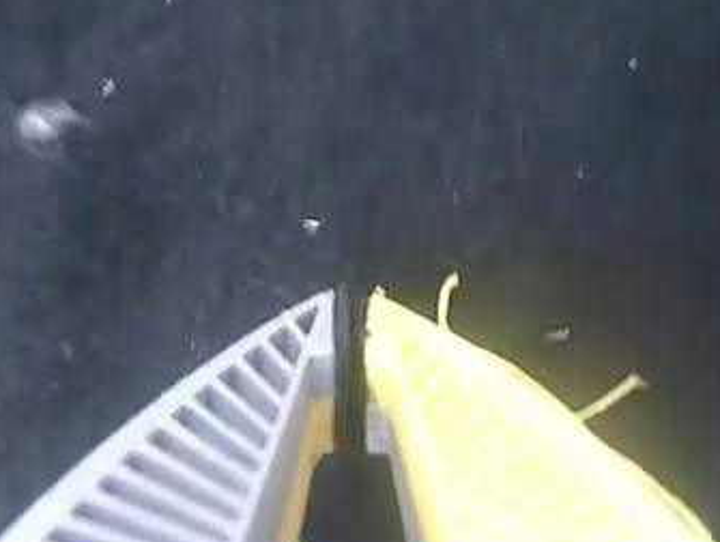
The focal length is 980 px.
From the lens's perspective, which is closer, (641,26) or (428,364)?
(428,364)

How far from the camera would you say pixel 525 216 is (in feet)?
0.479

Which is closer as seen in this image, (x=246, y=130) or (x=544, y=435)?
(x=544, y=435)

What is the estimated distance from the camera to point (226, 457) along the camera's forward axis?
4.02 inches

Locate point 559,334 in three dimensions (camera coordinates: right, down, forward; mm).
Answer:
(30, 9, 145)

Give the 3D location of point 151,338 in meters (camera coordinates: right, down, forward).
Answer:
(-0.030, 0.009, 0.144)

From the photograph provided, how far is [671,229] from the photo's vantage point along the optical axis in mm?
146

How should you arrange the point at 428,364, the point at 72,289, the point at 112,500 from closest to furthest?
the point at 112,500 < the point at 428,364 < the point at 72,289

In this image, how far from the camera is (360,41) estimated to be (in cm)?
14.7

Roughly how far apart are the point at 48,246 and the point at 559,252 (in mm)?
74

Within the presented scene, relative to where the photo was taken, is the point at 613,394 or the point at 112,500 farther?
the point at 613,394

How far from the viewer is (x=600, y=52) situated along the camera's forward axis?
0.147 metres

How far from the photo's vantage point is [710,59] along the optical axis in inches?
5.81

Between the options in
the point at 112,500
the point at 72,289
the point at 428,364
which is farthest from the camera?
the point at 72,289

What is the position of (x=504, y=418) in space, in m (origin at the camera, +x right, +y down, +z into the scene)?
(0.015, 0.016, 0.105)

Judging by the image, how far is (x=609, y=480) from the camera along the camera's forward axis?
0.094m

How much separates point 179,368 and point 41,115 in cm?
4.2

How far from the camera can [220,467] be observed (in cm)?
10.0

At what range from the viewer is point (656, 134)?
147mm

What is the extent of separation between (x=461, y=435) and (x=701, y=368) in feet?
0.191

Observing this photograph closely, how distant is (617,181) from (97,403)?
8.2 centimetres

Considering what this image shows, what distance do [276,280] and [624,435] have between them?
0.056 m
